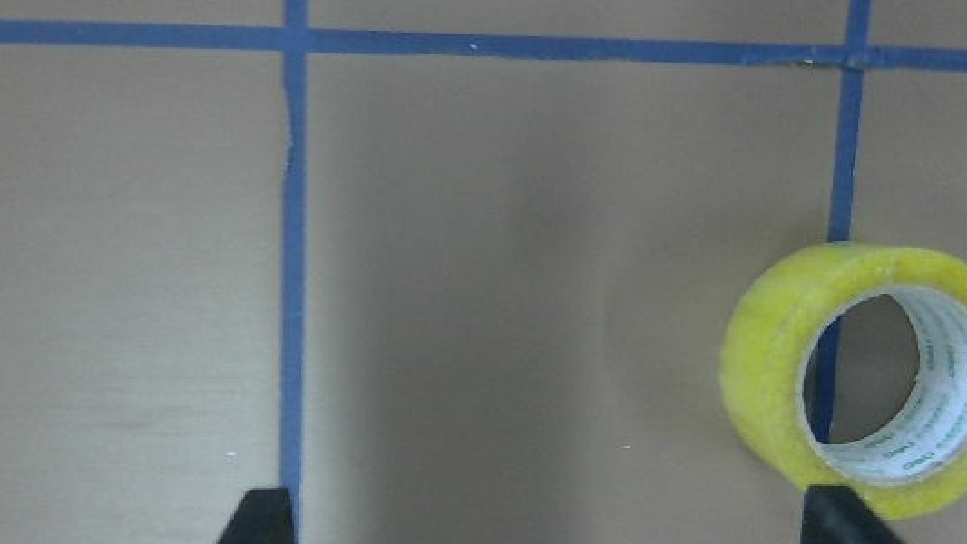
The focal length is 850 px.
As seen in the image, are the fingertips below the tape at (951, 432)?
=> yes
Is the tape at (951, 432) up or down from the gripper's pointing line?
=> down
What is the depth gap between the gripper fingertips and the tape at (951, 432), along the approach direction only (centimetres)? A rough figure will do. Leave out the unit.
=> 19
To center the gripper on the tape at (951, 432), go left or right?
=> right
